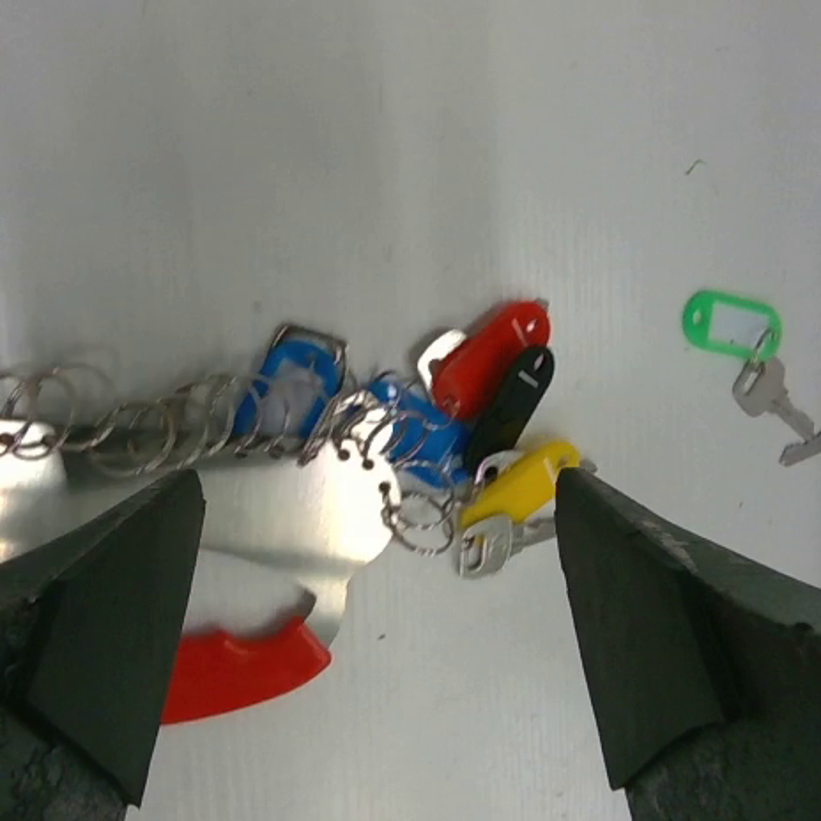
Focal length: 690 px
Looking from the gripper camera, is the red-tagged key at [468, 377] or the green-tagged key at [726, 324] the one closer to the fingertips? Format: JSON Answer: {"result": "red-tagged key"}
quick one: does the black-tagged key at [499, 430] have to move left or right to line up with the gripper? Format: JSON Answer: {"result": "left"}
